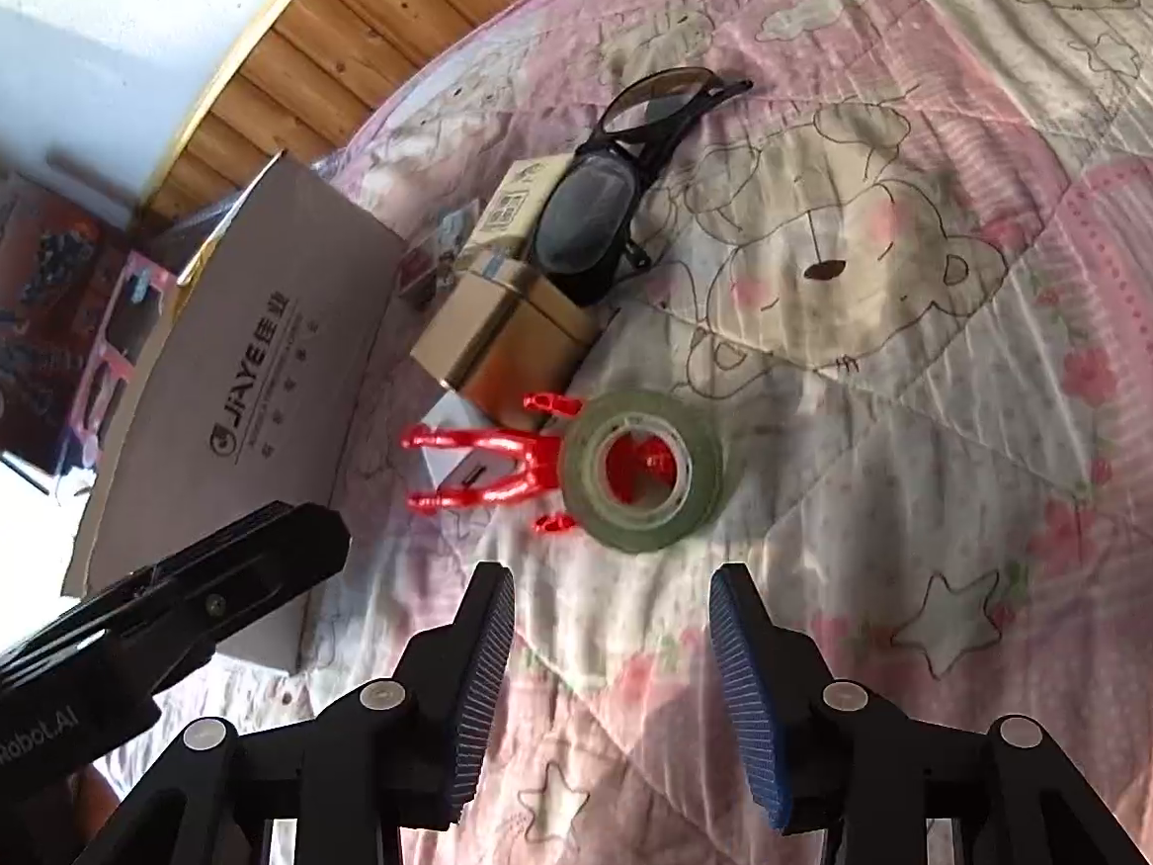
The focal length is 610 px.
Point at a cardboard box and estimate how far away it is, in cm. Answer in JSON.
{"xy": [503, 340], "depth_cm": 21.4}
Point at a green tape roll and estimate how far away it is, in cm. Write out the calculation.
Location: (635, 527)
Endpoints: (560, 471), (722, 471)
Span in pixels = 722 - 560 = 162 px
Actual span ≈ 4.9 cm
Depth = focal length × actual span / span in pixels = 610 × 4.9 / 162 = 18.5 cm
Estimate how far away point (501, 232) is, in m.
0.282
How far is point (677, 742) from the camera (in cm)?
14.7
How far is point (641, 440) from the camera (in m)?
0.183
